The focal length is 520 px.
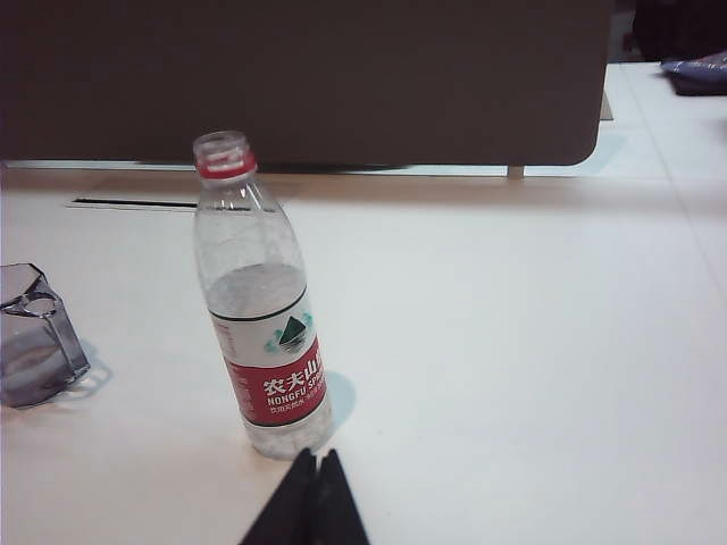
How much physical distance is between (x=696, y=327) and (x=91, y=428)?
0.509m

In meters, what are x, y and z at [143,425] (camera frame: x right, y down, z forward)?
(-0.179, 0.122, 0.412)

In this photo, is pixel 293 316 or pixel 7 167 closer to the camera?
pixel 293 316

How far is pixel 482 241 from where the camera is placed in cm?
60.7

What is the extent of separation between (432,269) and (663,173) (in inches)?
15.37

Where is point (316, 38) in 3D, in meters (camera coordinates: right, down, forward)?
(-0.073, -0.317, 0.705)

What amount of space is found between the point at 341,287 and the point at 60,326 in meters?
0.258

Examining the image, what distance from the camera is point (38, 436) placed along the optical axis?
16.22 inches

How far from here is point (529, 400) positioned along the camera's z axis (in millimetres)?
393

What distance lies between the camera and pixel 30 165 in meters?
1.048

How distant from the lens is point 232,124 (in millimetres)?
823

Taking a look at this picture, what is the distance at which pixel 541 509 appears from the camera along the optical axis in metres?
0.318

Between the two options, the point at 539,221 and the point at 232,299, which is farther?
the point at 539,221

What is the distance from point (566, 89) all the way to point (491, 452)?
1.607ft

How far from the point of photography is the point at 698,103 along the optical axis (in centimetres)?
94.9

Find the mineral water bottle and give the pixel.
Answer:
(259, 308)

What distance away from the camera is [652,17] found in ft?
9.236

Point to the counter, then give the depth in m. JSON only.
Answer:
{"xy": [511, 376], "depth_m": 0.416}

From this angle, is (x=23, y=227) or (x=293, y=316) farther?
(x=23, y=227)
